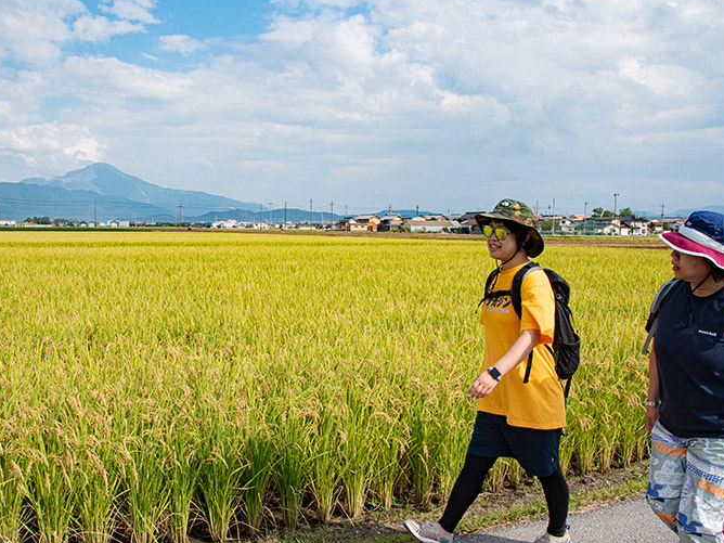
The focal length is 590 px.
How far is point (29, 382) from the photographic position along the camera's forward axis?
3679 millimetres

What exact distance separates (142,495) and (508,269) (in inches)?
76.8

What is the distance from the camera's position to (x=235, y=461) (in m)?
2.84

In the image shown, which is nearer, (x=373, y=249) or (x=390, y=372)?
(x=390, y=372)

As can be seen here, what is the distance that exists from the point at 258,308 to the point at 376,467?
15.6 feet

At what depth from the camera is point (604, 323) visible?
255 inches

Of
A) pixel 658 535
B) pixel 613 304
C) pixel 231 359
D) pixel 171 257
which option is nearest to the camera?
pixel 658 535

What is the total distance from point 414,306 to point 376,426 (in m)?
5.23

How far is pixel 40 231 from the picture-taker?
59.8 metres

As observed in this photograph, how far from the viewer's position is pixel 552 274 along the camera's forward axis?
257 centimetres

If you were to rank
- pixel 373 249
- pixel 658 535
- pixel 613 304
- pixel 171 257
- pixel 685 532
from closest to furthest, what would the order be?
pixel 685 532 → pixel 658 535 → pixel 613 304 → pixel 171 257 → pixel 373 249

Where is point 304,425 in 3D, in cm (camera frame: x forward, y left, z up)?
(312, 31, -82)

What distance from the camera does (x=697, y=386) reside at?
2.25 metres

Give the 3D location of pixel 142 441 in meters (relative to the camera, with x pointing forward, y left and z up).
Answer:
(2.85, 1.07, -0.83)

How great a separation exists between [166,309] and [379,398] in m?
4.91

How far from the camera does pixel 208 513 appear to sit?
2.88m

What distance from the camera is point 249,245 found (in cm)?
2998

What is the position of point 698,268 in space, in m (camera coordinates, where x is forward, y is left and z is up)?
(2.26, -1.28, 0.01)

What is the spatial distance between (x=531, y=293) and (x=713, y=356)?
2.27 feet

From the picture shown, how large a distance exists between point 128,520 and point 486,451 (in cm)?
168

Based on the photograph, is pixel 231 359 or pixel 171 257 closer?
pixel 231 359

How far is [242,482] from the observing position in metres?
2.96

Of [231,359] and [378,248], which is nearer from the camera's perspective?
[231,359]
